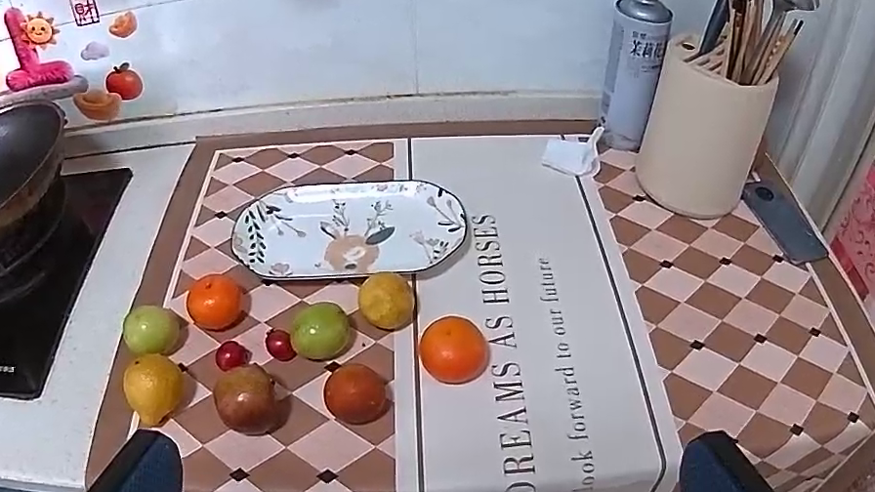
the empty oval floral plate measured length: 0.287 metres
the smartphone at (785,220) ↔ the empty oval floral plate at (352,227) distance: 0.585 metres
